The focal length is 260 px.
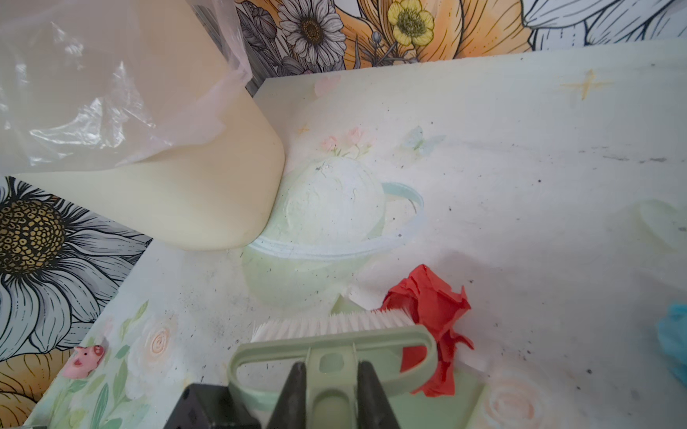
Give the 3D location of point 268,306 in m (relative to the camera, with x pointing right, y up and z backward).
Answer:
(-0.083, -0.094, -0.281)

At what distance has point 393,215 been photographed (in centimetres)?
27.1

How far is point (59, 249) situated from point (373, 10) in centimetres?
57.1

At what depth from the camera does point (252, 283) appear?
0.305 meters

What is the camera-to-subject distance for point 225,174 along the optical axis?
27.5cm

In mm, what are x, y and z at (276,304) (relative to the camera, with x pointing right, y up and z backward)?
(-73, -92, -277)

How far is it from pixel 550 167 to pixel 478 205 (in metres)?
0.063

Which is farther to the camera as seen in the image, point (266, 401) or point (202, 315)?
point (202, 315)

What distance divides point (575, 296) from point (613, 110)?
158 millimetres

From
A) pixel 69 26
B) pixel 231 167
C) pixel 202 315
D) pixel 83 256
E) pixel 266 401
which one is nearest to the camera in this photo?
pixel 266 401

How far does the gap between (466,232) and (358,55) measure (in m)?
0.333

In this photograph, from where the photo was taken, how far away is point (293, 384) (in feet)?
0.235

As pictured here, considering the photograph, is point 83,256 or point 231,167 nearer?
point 231,167

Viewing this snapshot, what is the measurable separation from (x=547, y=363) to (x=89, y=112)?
324 millimetres

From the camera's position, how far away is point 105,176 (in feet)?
0.684

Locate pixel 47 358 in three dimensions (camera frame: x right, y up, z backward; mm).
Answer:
(-486, -221, -398)

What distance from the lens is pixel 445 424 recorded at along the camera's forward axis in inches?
6.86

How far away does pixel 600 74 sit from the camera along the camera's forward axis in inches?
10.02

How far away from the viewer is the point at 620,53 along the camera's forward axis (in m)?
0.257

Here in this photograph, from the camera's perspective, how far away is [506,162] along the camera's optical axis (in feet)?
0.819

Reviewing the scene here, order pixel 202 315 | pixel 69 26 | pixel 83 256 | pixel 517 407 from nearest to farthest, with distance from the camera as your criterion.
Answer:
pixel 69 26 → pixel 517 407 → pixel 202 315 → pixel 83 256
